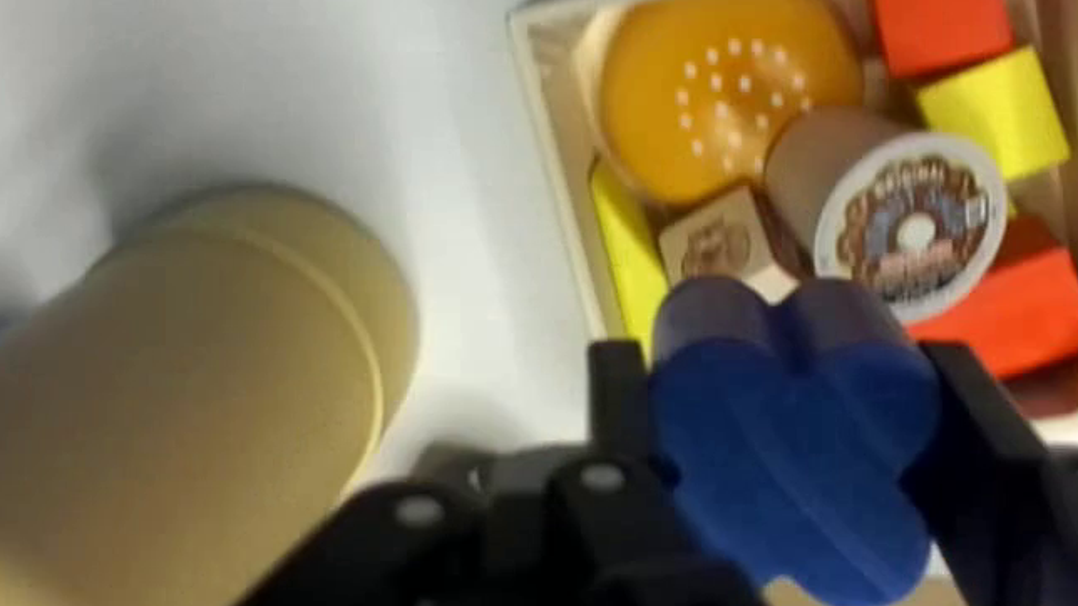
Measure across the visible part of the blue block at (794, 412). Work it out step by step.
Actual size ≈ 4.1 cm
Opposite edges: (792, 582), (796, 292)
Size in the image = √((796 - 792)² + (582 - 292)²) = 290 px
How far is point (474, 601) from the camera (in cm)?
11.7
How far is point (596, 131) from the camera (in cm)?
34.2
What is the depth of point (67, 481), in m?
0.221
